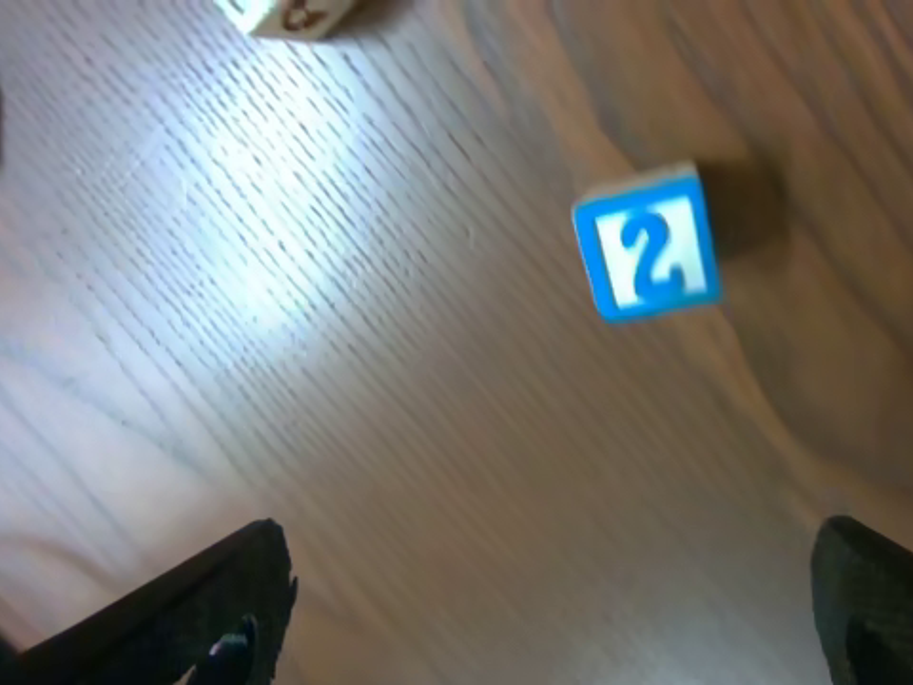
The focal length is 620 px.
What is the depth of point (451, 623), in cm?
24.5
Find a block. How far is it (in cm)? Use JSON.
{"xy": [643, 217], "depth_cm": 14.2}
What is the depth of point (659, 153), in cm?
16.4
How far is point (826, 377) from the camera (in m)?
0.18
